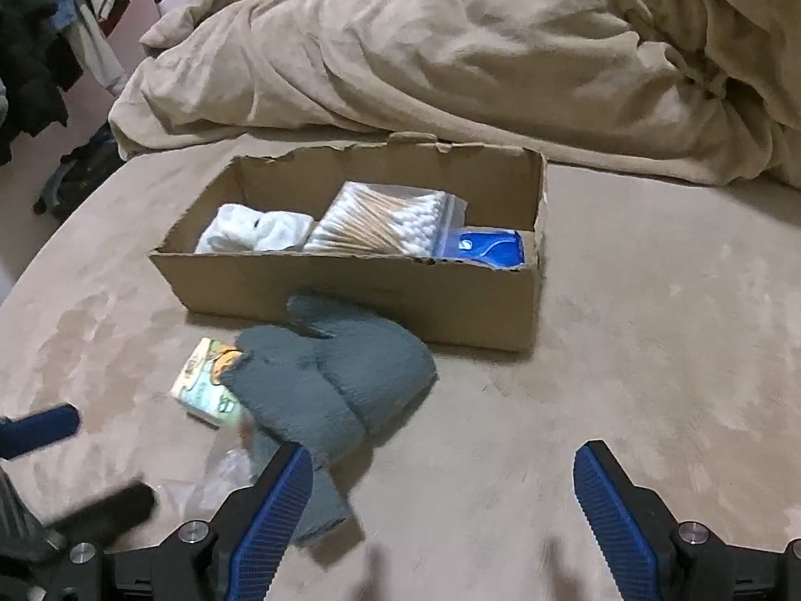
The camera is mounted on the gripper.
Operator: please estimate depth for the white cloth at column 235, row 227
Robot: Approximately 0.284 metres.
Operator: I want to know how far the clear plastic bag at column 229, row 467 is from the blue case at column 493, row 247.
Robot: About 0.197 metres, straight-line.
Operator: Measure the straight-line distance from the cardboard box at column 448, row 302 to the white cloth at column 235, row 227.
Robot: Straight line: 0.183 metres.
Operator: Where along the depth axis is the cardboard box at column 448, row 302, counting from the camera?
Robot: Its depth is about 0.216 metres.
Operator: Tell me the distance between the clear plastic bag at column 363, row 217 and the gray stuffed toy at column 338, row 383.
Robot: About 0.113 metres.
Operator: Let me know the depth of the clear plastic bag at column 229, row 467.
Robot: Estimated at 0.173 metres.
